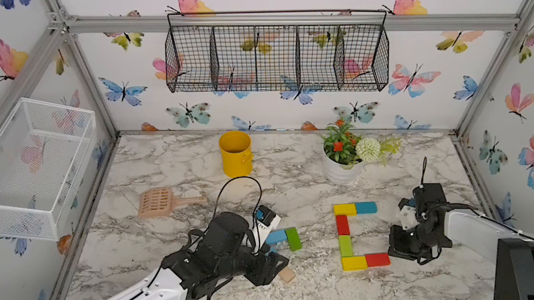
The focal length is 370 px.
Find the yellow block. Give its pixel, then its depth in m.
(349, 264), 0.931 m
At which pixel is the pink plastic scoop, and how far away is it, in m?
(155, 202), 1.037 m
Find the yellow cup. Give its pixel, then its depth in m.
(236, 149), 1.043 m
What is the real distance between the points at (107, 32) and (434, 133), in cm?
105.7
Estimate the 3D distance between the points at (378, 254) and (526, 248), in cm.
47.3
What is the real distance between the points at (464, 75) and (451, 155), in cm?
25.1
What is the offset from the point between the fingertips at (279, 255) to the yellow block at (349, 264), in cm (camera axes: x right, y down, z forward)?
18.2, 5.0, 12.0
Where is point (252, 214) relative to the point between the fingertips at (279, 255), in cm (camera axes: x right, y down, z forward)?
-5.3, -10.6, -11.0
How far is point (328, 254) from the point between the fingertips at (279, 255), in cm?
20.0
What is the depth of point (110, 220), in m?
1.020
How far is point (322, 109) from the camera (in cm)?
120.6
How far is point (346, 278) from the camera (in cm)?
91.7
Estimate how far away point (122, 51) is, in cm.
103.3
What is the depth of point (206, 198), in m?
1.064
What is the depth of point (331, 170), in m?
1.043
